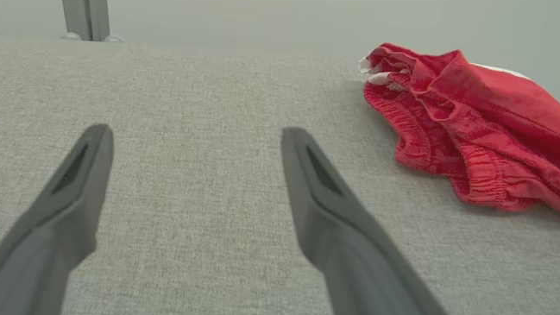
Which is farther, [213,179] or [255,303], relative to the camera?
[213,179]

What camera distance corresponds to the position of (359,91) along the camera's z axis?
0.383 meters

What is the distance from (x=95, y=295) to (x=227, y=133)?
142 millimetres

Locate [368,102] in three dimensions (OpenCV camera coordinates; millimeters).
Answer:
(70, -45, 367)

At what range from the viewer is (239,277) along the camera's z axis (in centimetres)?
21.9

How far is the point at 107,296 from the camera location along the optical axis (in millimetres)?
196

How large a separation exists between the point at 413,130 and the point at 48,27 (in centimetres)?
63.2

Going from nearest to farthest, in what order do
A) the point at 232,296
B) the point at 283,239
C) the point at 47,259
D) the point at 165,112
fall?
the point at 47,259, the point at 232,296, the point at 283,239, the point at 165,112

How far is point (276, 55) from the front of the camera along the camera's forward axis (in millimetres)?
430

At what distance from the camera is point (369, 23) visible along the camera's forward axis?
0.738 meters

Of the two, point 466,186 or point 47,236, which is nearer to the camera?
point 47,236

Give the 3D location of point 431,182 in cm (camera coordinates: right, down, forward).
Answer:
(9.3, 1.5, 30.2)

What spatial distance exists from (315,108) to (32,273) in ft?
0.968

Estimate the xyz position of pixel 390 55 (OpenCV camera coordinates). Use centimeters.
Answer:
(7.7, -7.2, 31.9)

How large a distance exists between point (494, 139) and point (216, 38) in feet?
1.749

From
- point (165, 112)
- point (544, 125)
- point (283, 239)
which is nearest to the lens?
point (283, 239)

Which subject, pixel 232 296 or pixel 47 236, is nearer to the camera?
pixel 47 236

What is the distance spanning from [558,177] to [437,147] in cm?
6.1

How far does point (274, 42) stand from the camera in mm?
739

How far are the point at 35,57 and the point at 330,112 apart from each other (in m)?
0.268

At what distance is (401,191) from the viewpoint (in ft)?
0.949

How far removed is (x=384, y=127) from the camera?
343 mm

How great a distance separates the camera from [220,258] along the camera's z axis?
0.223 metres
